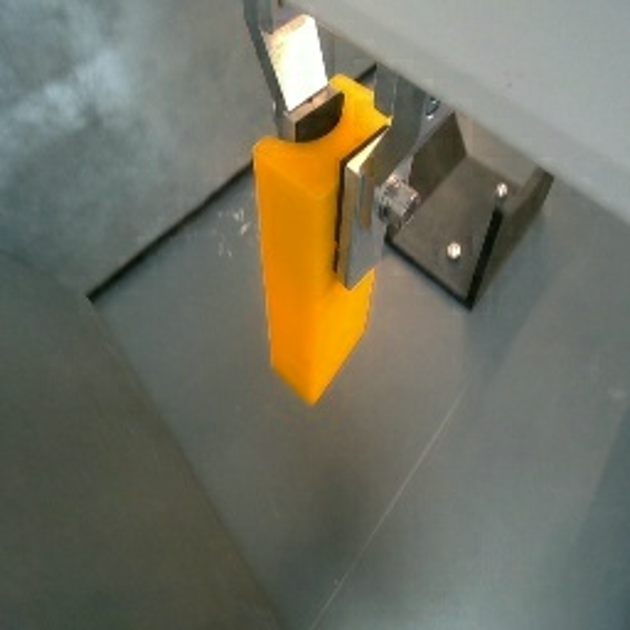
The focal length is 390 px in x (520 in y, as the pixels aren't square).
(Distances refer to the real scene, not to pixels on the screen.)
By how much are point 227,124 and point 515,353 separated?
11.35 inches

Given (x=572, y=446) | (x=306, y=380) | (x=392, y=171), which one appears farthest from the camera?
(x=572, y=446)

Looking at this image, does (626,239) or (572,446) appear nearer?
(572,446)

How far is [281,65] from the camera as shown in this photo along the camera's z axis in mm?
116

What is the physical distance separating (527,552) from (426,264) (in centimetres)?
16.3

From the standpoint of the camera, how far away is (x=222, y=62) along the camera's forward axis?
14.34 inches

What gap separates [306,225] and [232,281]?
0.199 meters

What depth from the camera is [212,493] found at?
0.786 ft

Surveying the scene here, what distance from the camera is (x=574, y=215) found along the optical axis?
334mm

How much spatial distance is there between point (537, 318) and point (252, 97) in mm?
293

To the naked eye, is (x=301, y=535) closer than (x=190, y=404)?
Yes

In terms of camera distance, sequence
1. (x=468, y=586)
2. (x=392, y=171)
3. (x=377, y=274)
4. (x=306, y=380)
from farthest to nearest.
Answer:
(x=377, y=274)
(x=468, y=586)
(x=306, y=380)
(x=392, y=171)

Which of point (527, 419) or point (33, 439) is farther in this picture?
point (527, 419)

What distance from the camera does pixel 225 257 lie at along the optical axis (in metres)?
0.333

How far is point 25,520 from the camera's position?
162 millimetres

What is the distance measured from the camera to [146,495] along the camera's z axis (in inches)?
8.09

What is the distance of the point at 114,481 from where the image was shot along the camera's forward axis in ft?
0.657

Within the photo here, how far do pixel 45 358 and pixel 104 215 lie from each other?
116mm

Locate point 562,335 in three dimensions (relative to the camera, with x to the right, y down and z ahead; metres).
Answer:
(0.186, 0.010, 0.279)

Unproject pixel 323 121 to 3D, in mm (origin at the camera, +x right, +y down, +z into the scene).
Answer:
(5, -50, 131)

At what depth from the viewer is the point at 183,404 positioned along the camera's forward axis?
0.269 metres

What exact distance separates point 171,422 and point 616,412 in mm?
297

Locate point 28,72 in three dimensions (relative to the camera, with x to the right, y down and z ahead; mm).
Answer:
(-216, -142, 295)
